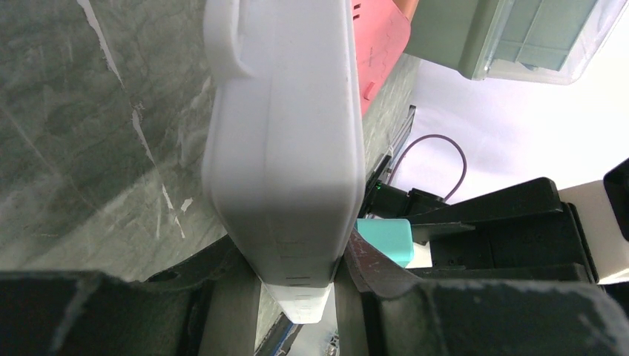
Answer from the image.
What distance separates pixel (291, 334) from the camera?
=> It's about 0.449 meters away.
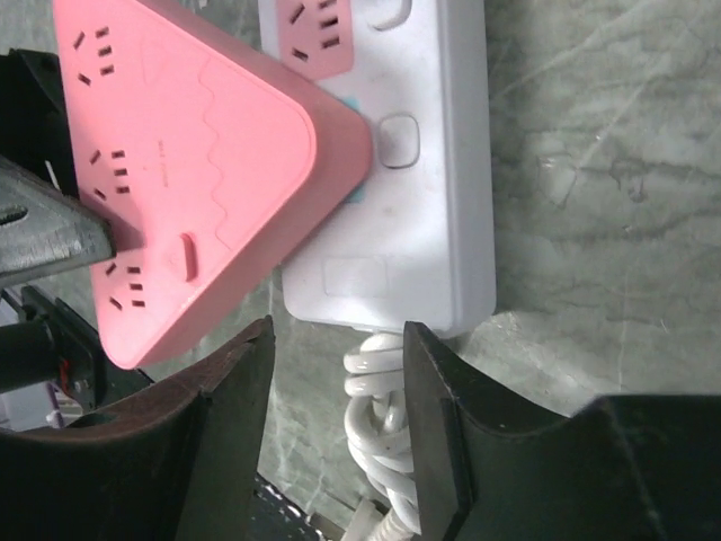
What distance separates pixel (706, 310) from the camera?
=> It's about 0.129 meters away.
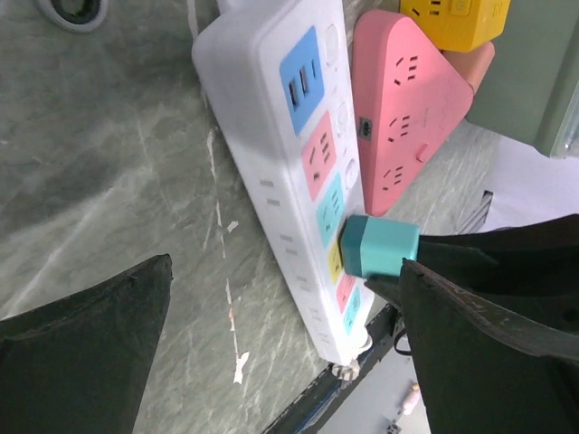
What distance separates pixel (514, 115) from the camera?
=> It's about 0.410 meters away.
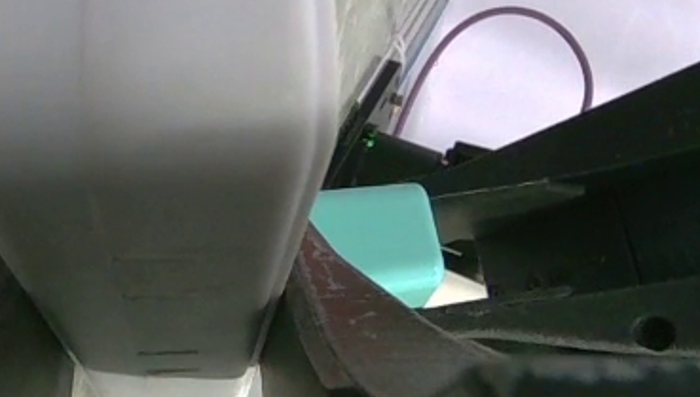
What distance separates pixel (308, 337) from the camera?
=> It's about 0.084 meters away.
